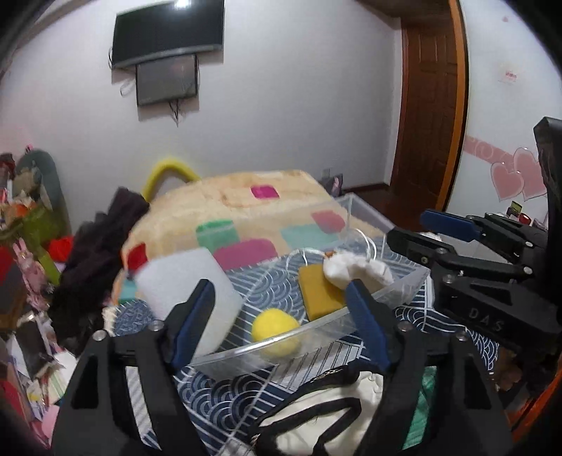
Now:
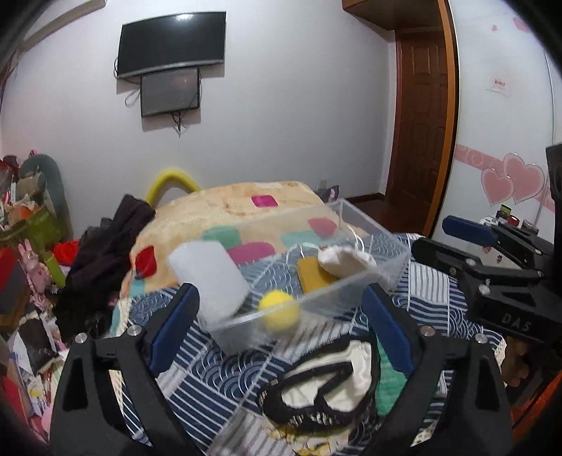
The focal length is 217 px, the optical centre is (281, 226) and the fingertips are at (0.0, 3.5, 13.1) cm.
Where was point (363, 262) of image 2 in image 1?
[379, 278]
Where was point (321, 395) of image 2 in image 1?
[322, 444]
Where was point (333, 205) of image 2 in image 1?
[341, 200]
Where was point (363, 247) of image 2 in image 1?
[375, 252]
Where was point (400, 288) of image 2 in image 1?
[415, 301]
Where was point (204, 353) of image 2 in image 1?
[192, 377]
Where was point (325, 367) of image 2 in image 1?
[329, 403]
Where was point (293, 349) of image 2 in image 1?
[292, 375]
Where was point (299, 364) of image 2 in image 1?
[299, 397]
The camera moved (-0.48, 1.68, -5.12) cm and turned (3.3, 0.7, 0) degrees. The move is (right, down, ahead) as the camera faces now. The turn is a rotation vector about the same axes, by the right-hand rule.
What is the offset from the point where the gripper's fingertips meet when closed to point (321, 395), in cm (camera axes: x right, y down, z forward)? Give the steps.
Match in image 1: (322, 444)
Lens distortion: too large to triangulate
Depth by eye ≈ 12.4 cm
Right of the camera ≈ 3.0 cm
Down from the camera ≈ 12.8 cm
Offset = (right, down, depth) - fingertips = (3.0, 12.8, 12.4) - (0.0, 3.5, 13.1) = (3.0, 9.3, -0.7) cm
Between the fingers? no
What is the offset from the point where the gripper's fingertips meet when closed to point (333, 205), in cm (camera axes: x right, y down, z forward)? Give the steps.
Match in image 1: (341, 200)
Lens distortion: small
With the camera's turn undone = (341, 200) rotated by (-3.3, -0.7, 0) degrees = (338, 213)
Shift in y = 213 - 205 = 8 px, too small to triangulate
Depth by eye ≈ 35.8 cm
Right of the camera ≈ 8.7 cm
Down from the camera ≈ -3.7 cm
Offset = (right, down, depth) - fingertips = (8.7, -3.7, 35.8) - (0.0, 3.5, 13.1) = (8.7, -7.2, 22.7) cm
Between the fingers? no
